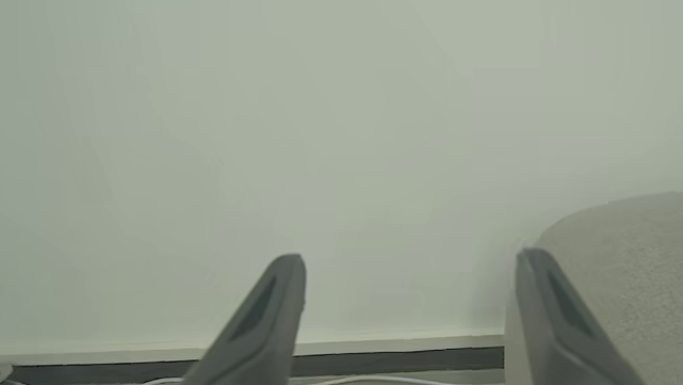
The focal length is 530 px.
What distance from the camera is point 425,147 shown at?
23.85 inches

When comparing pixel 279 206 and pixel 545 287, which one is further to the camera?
pixel 279 206

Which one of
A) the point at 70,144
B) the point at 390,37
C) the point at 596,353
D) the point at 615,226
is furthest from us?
the point at 70,144

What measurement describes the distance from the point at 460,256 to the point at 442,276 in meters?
0.04

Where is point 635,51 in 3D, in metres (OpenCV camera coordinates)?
(0.303, -0.147, 0.518)

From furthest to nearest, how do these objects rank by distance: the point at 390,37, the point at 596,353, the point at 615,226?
the point at 390,37 → the point at 615,226 → the point at 596,353

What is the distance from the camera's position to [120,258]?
750mm

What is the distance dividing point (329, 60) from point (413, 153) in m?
0.14

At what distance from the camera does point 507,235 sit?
64.8 centimetres

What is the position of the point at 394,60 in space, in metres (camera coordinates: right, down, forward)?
(0.056, -0.141, 0.564)

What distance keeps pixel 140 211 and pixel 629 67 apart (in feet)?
1.99

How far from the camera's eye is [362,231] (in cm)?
67.5

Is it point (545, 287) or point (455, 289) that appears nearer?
point (545, 287)

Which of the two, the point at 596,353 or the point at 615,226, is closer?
the point at 596,353

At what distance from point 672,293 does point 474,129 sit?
31.2 cm

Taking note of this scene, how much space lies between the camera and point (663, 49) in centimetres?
51.3

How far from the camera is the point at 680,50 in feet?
1.67

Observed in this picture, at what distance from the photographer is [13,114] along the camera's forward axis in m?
0.66

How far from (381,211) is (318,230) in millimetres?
89

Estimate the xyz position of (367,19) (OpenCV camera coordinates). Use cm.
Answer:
(2.6, -17.7, 54.9)

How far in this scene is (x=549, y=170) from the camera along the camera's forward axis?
59.6 centimetres

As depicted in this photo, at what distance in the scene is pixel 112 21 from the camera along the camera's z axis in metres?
0.59

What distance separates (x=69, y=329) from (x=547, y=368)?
890 millimetres
